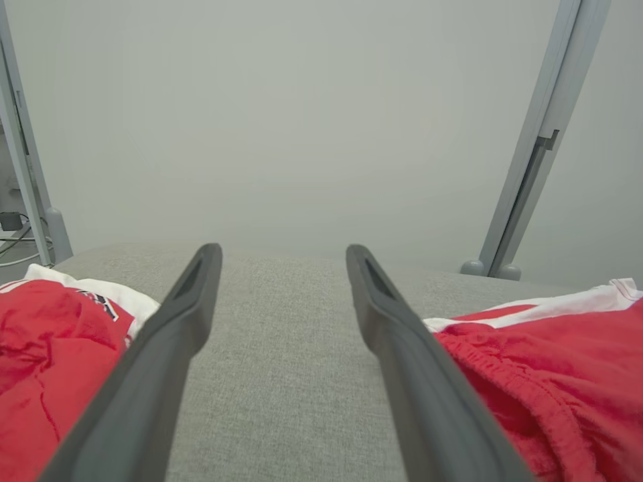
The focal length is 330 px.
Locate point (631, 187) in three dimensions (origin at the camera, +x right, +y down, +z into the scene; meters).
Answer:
(0.539, -0.094, 0.590)

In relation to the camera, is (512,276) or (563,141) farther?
(512,276)

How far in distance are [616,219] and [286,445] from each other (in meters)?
0.719

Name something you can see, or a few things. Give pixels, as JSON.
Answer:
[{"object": "shorts", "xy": [589, 382]}]

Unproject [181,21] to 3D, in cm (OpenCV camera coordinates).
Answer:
(-24.4, -38.5, 53.5)

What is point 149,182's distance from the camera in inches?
26.75

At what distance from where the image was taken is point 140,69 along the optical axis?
1.888 ft

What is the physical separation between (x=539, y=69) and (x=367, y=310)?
2.052 ft

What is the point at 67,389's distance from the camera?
15.4 centimetres

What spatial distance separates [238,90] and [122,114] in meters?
0.254

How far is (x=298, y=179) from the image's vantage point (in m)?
0.645

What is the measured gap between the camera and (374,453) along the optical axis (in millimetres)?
190

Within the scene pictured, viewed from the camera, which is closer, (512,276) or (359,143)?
(359,143)

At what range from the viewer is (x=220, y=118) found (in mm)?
605

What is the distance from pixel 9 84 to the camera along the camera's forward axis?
0.642m

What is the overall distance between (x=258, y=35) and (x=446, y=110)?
34.4 centimetres

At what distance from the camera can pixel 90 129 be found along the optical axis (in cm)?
63.8

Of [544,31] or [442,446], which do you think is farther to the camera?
[544,31]
